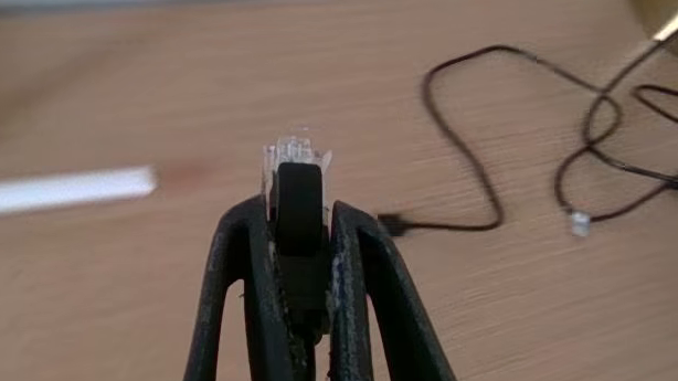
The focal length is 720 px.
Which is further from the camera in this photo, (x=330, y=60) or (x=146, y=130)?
(x=330, y=60)

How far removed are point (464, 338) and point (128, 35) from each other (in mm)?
270

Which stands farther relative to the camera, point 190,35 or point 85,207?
point 190,35

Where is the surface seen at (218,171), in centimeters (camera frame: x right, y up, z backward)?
(-7.0, 1.0, -40.8)

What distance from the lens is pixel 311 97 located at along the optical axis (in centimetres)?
46.7

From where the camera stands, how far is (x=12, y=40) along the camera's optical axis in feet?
1.356

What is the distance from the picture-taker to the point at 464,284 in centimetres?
42.4

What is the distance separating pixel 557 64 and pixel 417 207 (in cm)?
19.8

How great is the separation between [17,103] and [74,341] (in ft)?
0.485

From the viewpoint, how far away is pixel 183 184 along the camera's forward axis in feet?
1.295

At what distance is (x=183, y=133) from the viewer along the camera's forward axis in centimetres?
41.5

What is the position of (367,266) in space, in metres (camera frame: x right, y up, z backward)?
(0.004, -0.012, -0.113)

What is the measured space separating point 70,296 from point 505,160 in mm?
295

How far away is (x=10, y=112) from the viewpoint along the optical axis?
38.4 centimetres

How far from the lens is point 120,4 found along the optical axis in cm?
45.9

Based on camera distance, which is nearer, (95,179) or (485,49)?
(95,179)

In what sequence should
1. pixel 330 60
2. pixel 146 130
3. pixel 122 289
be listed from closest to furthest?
pixel 122 289, pixel 146 130, pixel 330 60

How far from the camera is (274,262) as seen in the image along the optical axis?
0.115 meters

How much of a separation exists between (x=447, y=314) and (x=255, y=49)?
20.8cm

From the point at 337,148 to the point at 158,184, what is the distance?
116 mm

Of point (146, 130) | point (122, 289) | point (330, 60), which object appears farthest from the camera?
point (330, 60)

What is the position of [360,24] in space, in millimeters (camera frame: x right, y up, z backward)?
(12, 115, -523)

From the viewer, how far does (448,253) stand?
43.5cm
